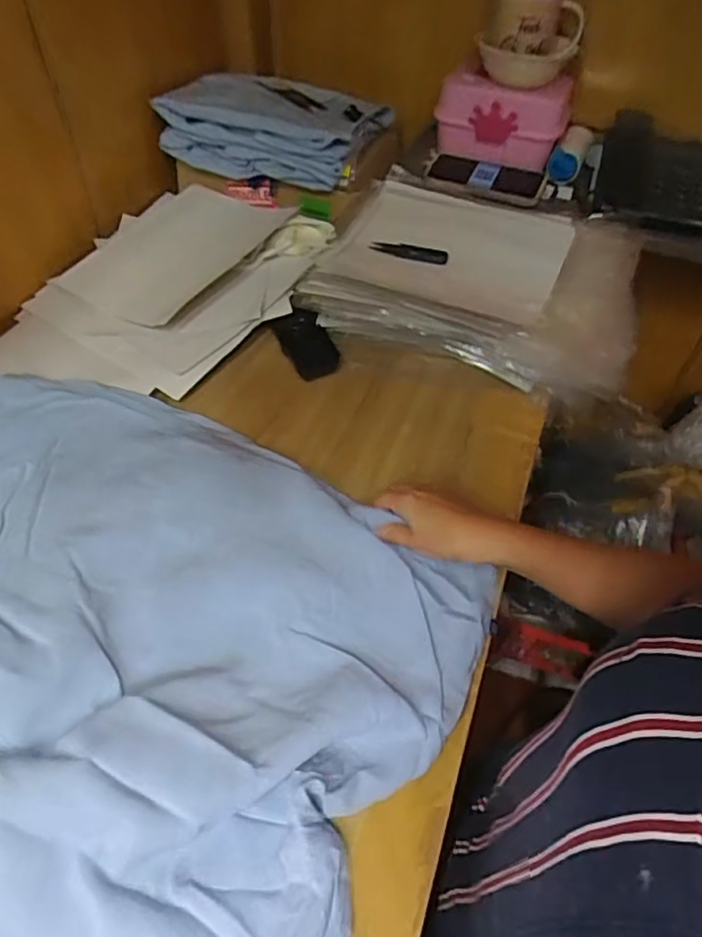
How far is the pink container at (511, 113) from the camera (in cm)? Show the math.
Edge pixels: (434, 114), (570, 114)
Actual size ~ 18.6 cm
Size in the image = 570 - 434 = 136 px
Focal length ~ 600 px
Depth = focal length * actual size / size in the image = 600 * 18.6 / 136 = 82.1 cm
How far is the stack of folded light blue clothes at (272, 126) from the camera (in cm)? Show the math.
Edge pixels: (152, 100), (384, 132)
Actual size ~ 32.3 cm
Size in the image = sqrt((384 - 152)**2 + (132 - 100)**2) = 234 px
Depth = focal length * actual size / size in the image = 600 * 32.3 / 234 = 82.8 cm
